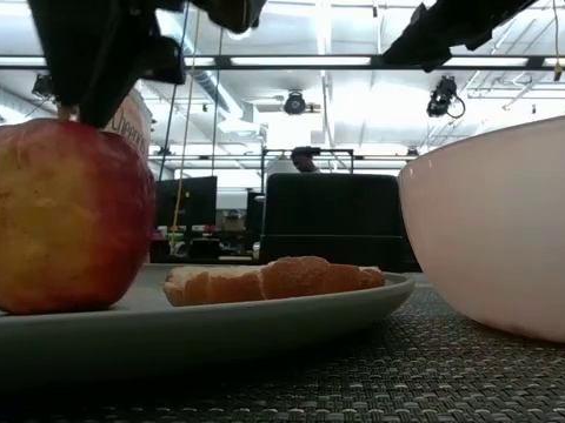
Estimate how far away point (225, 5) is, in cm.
24.2
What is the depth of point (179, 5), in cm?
25.1
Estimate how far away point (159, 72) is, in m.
0.304
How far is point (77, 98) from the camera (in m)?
0.184
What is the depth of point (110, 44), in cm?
23.1
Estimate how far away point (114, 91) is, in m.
0.222
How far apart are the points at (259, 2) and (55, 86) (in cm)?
13.4
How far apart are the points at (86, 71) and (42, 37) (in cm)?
2.3
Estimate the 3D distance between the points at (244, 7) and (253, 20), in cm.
3.2
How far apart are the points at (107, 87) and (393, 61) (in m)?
0.237
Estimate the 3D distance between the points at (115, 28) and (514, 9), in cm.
28.0
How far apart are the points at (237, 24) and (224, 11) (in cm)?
1.1
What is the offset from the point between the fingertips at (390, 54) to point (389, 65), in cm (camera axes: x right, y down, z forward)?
0.1, 0.4, 1.4
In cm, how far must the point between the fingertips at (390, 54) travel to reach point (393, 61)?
1.5
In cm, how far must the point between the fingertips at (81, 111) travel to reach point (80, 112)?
1.7
